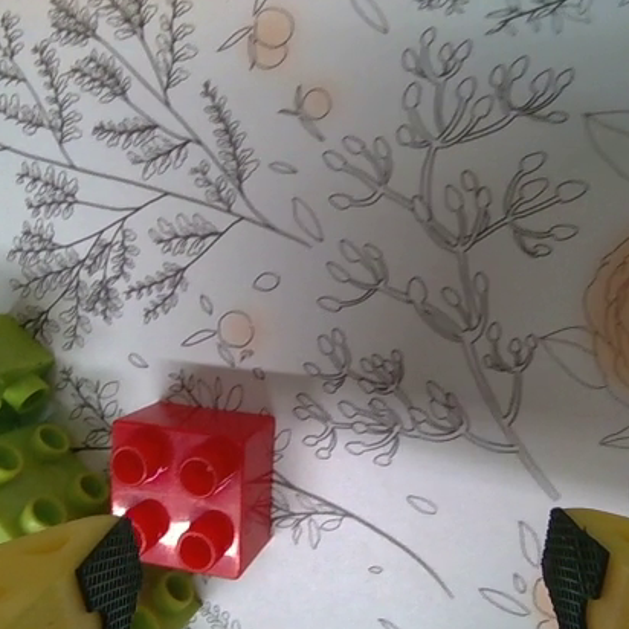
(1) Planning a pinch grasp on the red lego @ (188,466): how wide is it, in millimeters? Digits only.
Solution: 35
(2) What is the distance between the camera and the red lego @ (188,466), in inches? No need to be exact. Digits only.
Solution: 5
